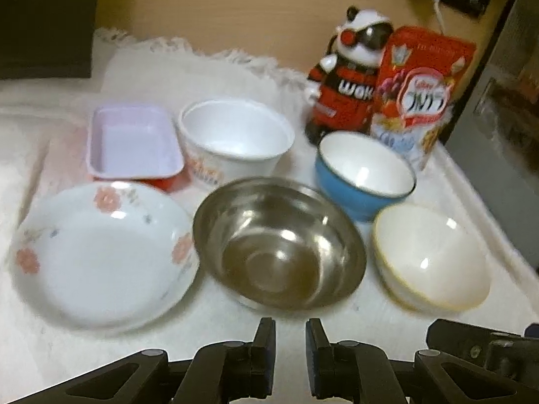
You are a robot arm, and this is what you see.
- Is the steel bowl at (269, 238) narrow enough for gripper fingers that max out at 3 in? (Y/N)
= N
- Regarding the picture, is the steel bowl at (269, 238) down or up from the red cereal bag at (424, 64)?
= down
- To get the red cereal bag at (424, 64) over to the steel bowl at (269, 238), would it have to go right or left in the image?
= left
- In terms of the image's left and right, which way does the white plastic bowl at (431, 265) go to reach the steel bowl at (269, 238)?
= left
